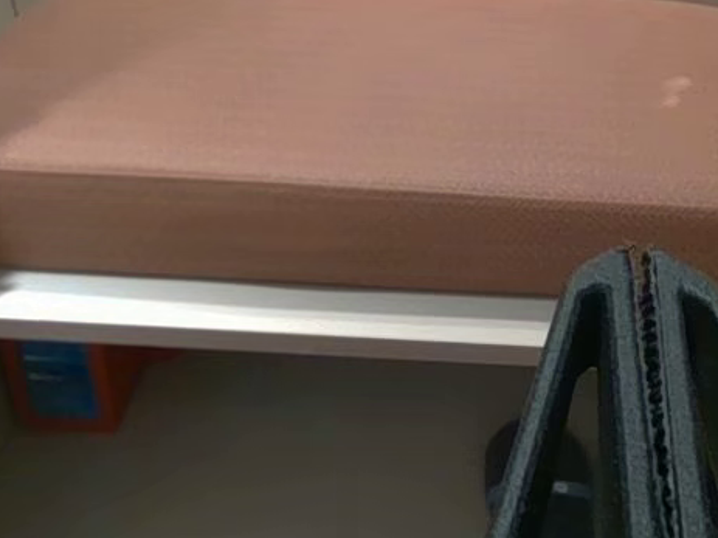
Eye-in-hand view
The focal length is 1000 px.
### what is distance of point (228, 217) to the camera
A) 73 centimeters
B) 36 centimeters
A

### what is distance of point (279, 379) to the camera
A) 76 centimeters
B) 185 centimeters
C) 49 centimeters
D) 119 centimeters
D

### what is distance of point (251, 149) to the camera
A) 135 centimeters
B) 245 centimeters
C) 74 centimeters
C

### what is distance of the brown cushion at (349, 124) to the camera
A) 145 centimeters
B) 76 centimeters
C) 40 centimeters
B

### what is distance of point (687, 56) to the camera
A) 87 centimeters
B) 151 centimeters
A

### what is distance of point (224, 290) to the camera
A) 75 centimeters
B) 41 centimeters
A

